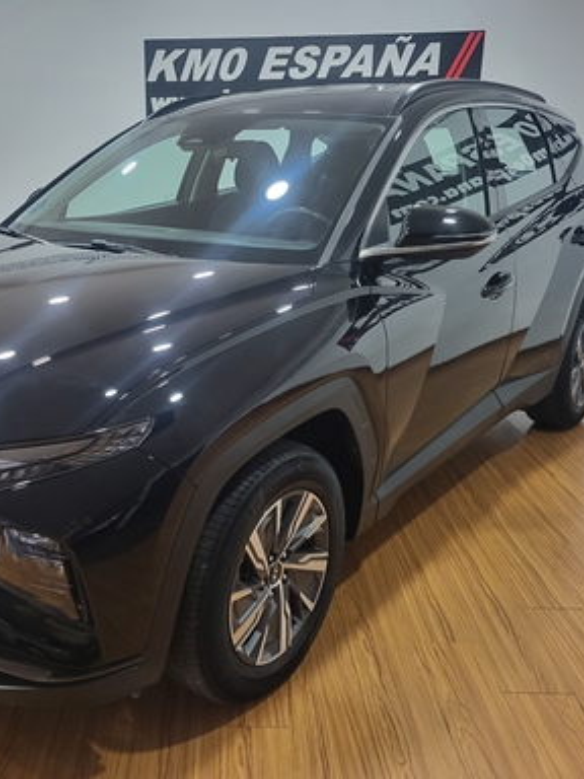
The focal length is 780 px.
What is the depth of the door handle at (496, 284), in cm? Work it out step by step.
Edge pixels: (508, 272), (485, 298)
Actual size ~ 12.4 cm
Size in the image = sqrt((508 - 485)**2 + (298 - 272)**2) = 35 px
Depth = focal length * actual size / size in the image = 780 * 12.4 / 35 = 276.3 cm
